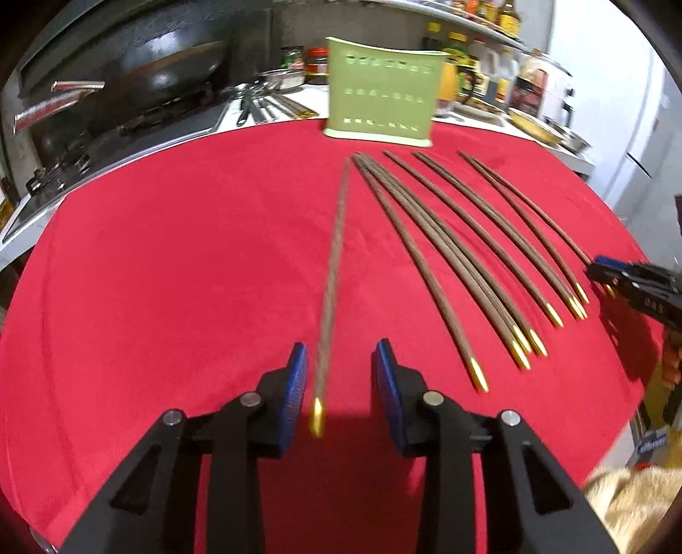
1. Depth estimate for the point at (344, 220), please.
Approximately 19.4 centimetres
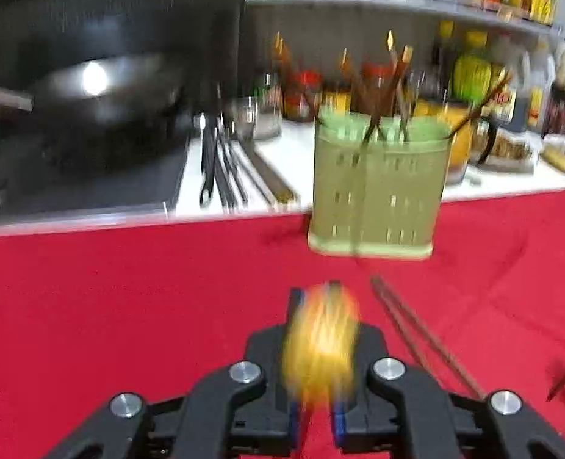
2. Depth estimate for the point at (49, 115), please.
Approximately 44.4 centimetres
